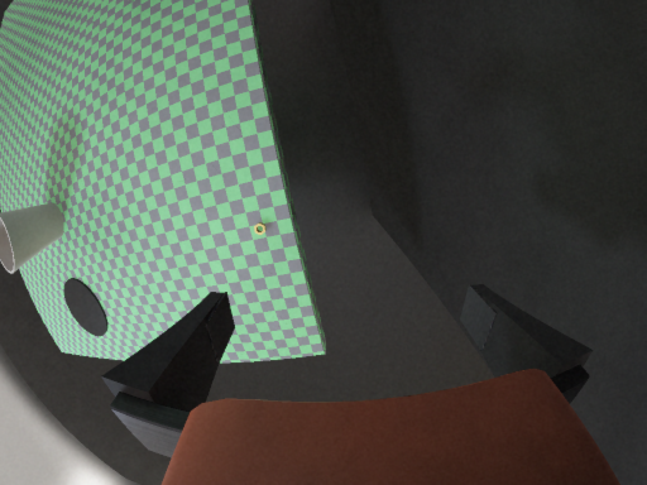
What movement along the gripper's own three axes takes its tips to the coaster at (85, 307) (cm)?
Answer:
36.6 centimetres left, then 12.2 centimetres down, then 13.0 centimetres forward
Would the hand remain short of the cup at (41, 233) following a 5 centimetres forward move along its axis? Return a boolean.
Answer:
true
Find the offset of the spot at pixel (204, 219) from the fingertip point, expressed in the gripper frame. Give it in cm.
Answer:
12.5 centimetres left, then 0.1 centimetres up, then 13.9 centimetres forward
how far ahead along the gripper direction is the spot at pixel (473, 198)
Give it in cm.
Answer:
13.6 centimetres
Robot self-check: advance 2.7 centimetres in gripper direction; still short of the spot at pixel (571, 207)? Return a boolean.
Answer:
false
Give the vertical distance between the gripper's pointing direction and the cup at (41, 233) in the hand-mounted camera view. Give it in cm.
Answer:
0.8 centimetres up
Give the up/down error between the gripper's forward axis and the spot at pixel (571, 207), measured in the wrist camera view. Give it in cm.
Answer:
4.3 centimetres up
